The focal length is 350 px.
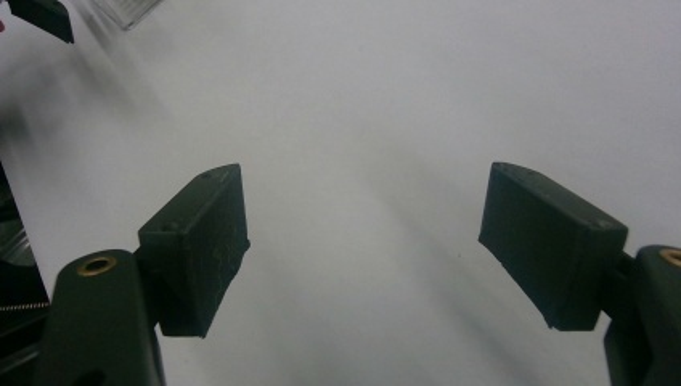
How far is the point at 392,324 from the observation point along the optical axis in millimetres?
149

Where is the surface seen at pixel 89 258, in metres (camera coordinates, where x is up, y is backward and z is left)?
(-0.013, -0.071, 0.051)

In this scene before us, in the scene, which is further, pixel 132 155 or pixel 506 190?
pixel 132 155

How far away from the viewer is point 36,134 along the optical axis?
28.5 centimetres

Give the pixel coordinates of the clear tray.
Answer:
(124,8)

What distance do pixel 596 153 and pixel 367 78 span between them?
0.397 ft

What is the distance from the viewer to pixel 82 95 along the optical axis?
0.936 ft

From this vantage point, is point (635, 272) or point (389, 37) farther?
point (389, 37)

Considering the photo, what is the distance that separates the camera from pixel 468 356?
0.136 m

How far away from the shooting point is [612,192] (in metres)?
0.145

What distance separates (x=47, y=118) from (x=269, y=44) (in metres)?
0.205

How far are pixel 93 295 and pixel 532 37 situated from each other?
215mm

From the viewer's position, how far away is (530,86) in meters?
0.173

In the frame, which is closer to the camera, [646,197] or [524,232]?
[524,232]

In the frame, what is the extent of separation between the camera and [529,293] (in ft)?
0.281

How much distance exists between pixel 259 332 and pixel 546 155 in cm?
15.8

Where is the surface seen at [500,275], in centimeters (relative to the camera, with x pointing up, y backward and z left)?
(-3.4, -14.4, -6.7)

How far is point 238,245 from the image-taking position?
9.7 centimetres
